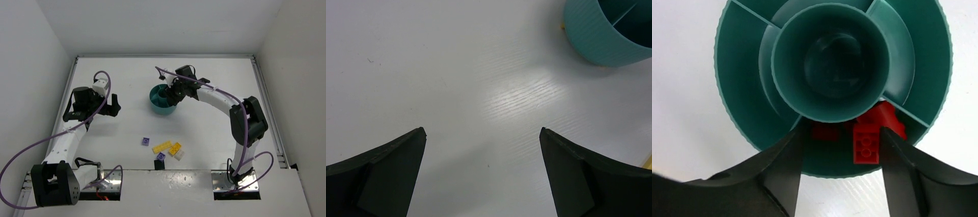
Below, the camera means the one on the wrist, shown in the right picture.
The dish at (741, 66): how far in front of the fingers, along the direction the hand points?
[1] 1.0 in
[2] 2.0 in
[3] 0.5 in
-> 2
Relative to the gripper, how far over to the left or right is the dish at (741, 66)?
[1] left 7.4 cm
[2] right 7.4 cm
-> 1
